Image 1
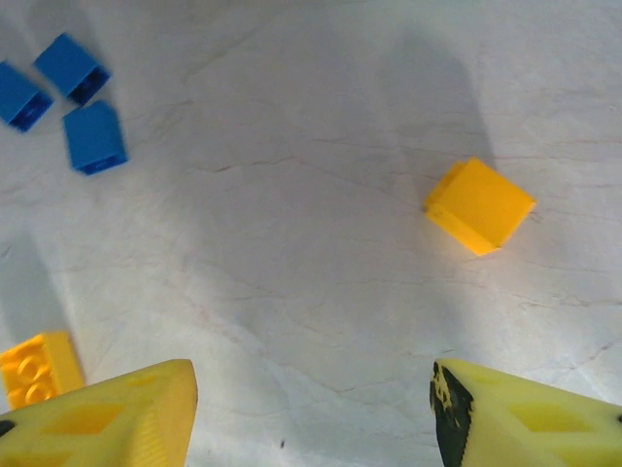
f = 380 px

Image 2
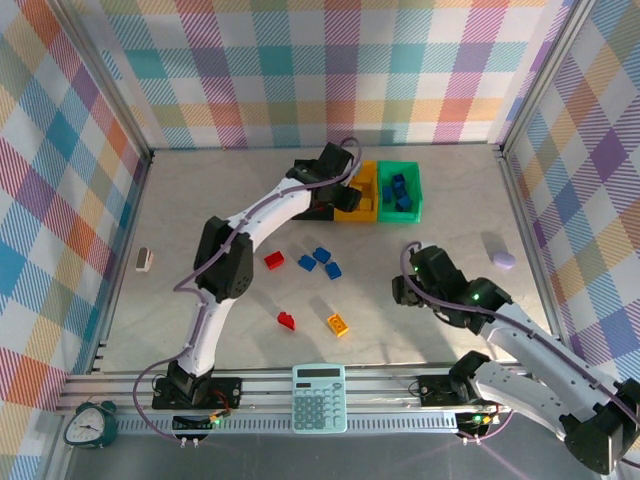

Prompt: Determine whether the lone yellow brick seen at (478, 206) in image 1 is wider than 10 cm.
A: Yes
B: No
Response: B

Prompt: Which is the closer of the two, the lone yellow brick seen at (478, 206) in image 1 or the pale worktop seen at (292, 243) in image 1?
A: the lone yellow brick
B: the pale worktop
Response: A

